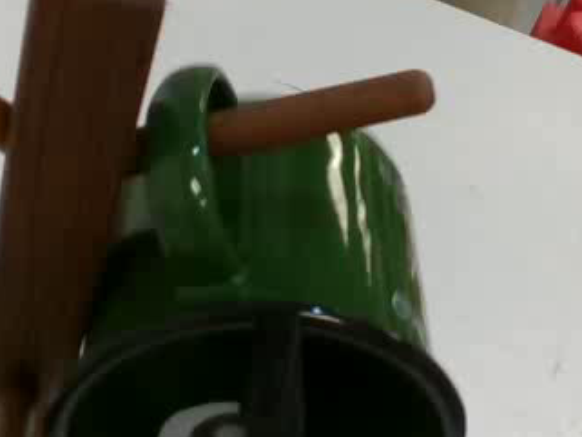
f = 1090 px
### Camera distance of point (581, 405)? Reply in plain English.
Estimated at 578 millimeters.

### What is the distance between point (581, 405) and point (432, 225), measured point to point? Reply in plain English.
That's roughly 134 millimeters.

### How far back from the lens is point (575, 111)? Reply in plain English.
Estimated at 764 millimeters.

